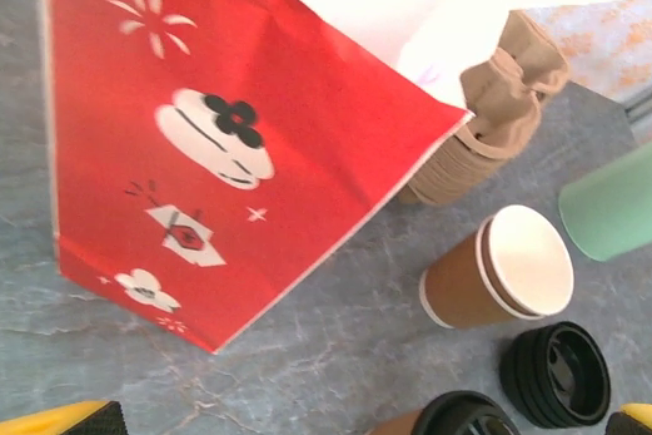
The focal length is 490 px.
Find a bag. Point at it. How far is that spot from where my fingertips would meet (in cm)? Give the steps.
Where the fingertips would meet: at (365, 426), depth ≈ 9.4 cm
Bag: at (222, 149), depth ≈ 15.9 cm
Forward = object depth − fingertip depth = 15.9 − 9.4 = 6.5 cm
Right of the fingertips ≈ -4.5 cm
Down from the fingertips ≈ -6.5 cm
Straight-line distance = √(forward² + right² + down²) = √(6.5² + (-4.5)² + (-6.5)²) = 10.2 cm
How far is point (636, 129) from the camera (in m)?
0.842
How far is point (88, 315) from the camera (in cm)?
30.3
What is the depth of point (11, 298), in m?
0.285
